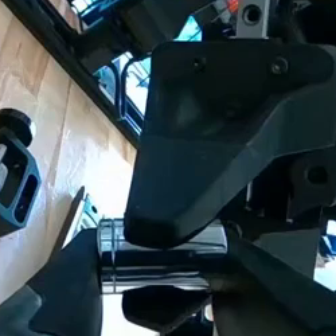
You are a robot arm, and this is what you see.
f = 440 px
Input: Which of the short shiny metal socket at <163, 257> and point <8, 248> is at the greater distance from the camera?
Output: Point <8, 248>
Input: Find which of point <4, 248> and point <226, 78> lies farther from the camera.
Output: Point <4, 248>
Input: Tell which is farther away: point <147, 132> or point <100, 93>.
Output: Point <100, 93>
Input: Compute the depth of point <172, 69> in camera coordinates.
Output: 139 mm
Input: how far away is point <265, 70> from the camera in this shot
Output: 131 mm
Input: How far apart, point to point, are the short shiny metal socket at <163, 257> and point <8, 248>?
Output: 275 mm
